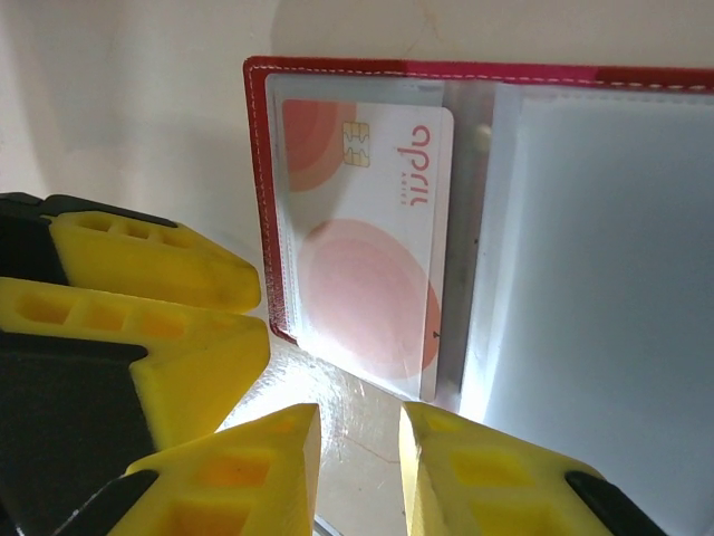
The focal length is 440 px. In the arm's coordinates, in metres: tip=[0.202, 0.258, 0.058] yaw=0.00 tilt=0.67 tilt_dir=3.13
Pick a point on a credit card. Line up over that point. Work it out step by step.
Credit card: at (368, 235)
Where the gripper would land: (445, 344)
Offset right in the image ~ -0.026 m
Offset up in the image ~ 0.025 m
Image right, in the arm's axes = (cos(yaw), sin(yaw)) = (cos(0.00), sin(0.00)) = (1.000, 0.000)
Image up, in the arm's axes = (-sin(yaw), cos(yaw)) = (0.000, 1.000)
Move = offset right * image right + offset up * image up = -0.026 * (1.000, 0.000) + 0.025 * (0.000, 1.000) = (-0.026, 0.025) m
Target = tip + move = (0.202, 0.258) + (-0.026, 0.025) = (0.176, 0.283) m
Length of the move = sqrt((-0.026)**2 + 0.025**2) = 0.036 m
Lined up before moving (within 0.02 m)? 0.036 >= 0.02, so no
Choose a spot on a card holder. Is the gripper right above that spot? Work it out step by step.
Card holder: at (263, 200)
Where the gripper would land: (445, 344)
Offset right in the image ~ -0.074 m
Offset up in the image ~ 0.025 m
Image right, in the arm's axes = (cos(yaw), sin(yaw)) = (cos(0.00), sin(0.00)) = (1.000, 0.000)
Image up, in the arm's axes = (-sin(yaw), cos(yaw)) = (0.000, 1.000)
Move = offset right * image right + offset up * image up = -0.074 * (1.000, 0.000) + 0.025 * (0.000, 1.000) = (-0.074, 0.025) m
Target = tip + move = (0.202, 0.258) + (-0.074, 0.025) = (0.128, 0.283) m
Length of the move = sqrt((-0.074)**2 + 0.025**2) = 0.078 m
Lined up (within 0.02 m)? 0.078 >= 0.02, so no
